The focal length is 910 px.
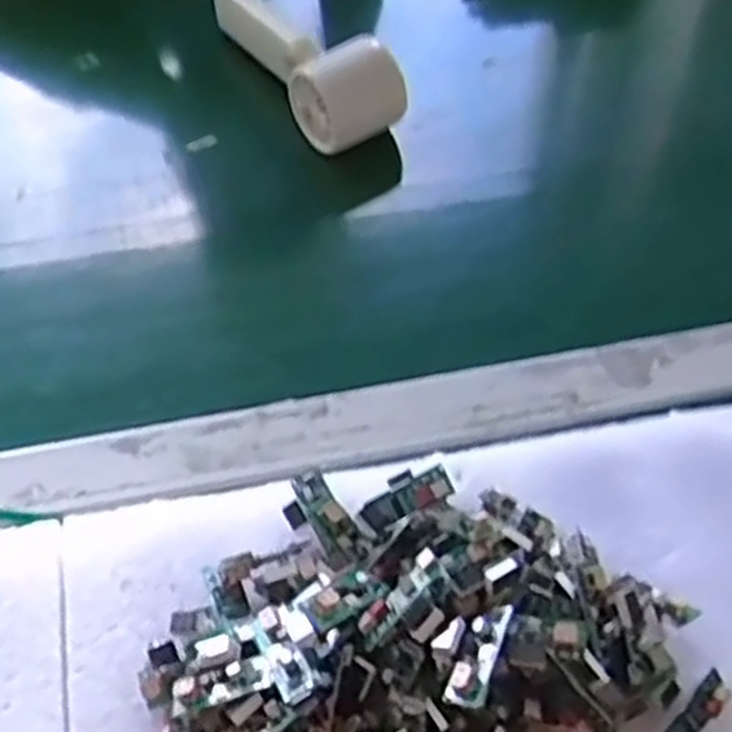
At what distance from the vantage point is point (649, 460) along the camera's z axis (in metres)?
0.409

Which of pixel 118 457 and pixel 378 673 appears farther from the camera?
pixel 118 457

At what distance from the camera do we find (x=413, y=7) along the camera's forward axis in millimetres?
972

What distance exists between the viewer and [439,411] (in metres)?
0.464

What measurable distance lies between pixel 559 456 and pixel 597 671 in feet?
0.370

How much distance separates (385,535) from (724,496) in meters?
0.159

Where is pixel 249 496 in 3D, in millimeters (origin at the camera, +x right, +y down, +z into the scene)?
(-50, 57, 393)

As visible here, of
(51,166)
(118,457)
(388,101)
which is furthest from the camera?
(51,166)

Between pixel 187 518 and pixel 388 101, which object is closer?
pixel 187 518

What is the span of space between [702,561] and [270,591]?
185mm

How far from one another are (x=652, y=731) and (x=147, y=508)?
0.725 ft

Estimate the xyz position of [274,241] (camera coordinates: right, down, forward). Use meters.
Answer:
(-0.075, -0.101, 0.745)

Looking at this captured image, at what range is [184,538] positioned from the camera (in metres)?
0.381

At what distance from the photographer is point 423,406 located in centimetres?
46.5

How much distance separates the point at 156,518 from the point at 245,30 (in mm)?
369

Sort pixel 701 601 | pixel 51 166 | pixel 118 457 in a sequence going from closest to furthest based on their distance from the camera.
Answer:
pixel 701 601 < pixel 118 457 < pixel 51 166

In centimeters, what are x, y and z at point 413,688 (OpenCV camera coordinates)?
(1.7, 11.4, 31.8)

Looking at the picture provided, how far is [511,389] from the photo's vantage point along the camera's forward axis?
47.0cm

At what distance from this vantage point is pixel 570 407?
0.459m

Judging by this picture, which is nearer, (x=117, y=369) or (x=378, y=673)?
(x=378, y=673)

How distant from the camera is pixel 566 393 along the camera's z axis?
0.466m

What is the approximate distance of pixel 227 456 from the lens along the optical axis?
0.445 meters

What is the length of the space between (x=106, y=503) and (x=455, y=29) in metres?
0.711
